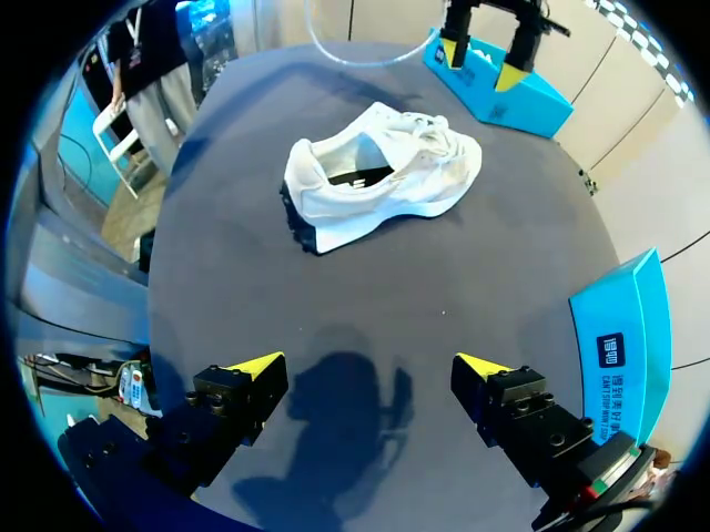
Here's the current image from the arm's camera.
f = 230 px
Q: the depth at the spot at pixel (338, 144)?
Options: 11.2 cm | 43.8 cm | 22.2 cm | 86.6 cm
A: 22.2 cm
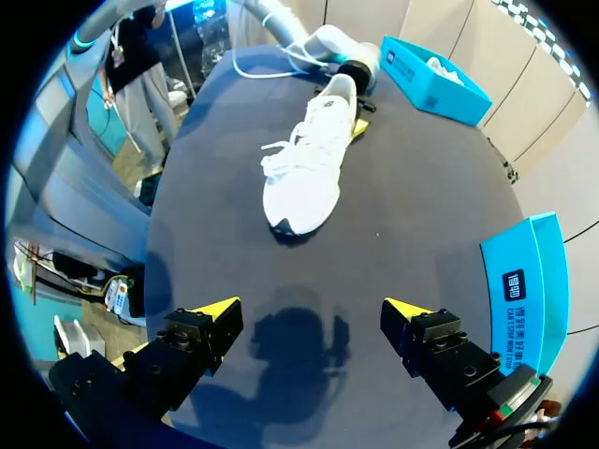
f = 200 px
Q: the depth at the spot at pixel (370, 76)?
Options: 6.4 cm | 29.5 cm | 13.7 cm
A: 29.5 cm
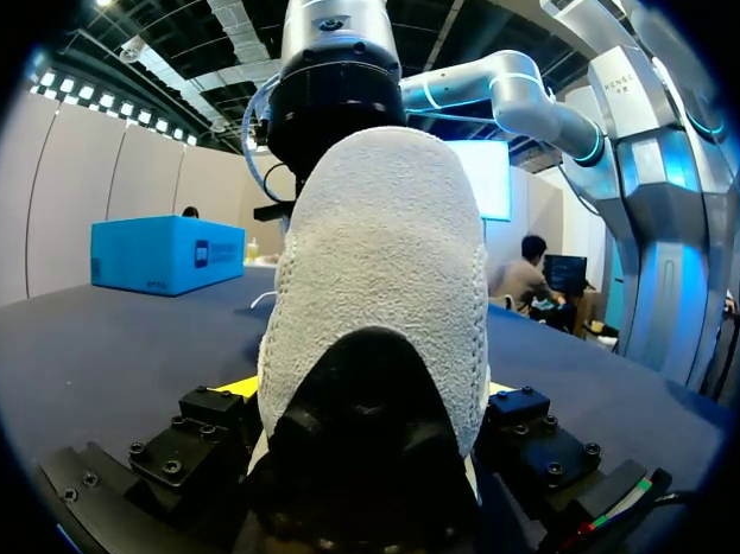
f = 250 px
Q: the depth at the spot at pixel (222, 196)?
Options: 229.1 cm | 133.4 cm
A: 229.1 cm
